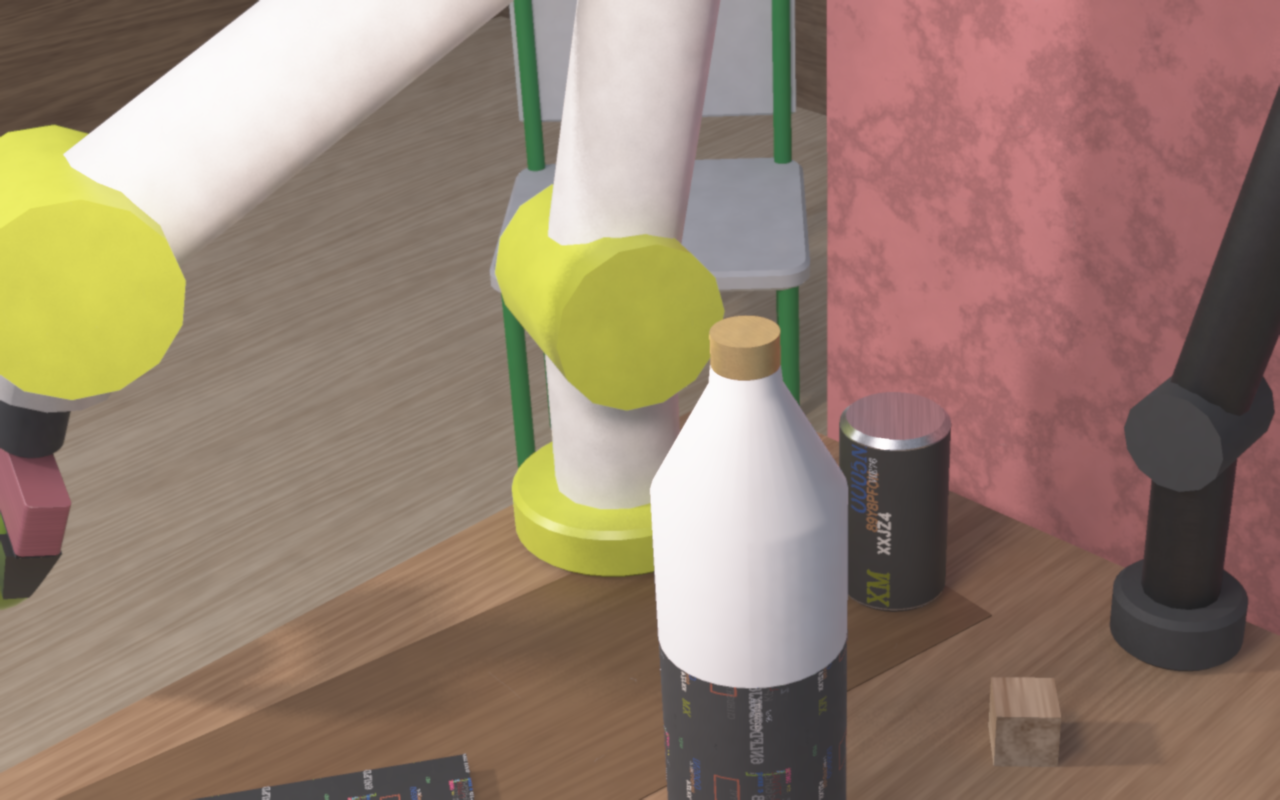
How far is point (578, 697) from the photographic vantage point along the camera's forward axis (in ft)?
3.477

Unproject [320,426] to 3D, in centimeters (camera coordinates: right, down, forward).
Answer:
(-54.0, 4.5, 308.2)

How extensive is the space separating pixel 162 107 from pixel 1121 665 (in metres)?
0.621

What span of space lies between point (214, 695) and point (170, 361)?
2.334 meters

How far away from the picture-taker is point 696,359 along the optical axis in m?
1.118

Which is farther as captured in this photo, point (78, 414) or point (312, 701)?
point (78, 414)

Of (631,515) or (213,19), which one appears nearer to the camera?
(631,515)

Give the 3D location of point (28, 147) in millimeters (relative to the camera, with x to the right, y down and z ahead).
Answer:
(-321, -133, 958)

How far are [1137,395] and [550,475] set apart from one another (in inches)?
16.04

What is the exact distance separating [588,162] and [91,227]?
301 mm

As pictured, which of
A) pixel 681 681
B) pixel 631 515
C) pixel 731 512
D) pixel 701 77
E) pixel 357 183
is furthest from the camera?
pixel 357 183

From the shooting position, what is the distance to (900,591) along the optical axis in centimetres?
110.5

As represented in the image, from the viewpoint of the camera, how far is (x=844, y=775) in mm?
878

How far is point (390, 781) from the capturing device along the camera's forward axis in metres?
0.986

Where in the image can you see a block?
[1024, 722]

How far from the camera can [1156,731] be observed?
1010mm

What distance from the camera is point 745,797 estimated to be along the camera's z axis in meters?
0.845

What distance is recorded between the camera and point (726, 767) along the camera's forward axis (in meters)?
0.839
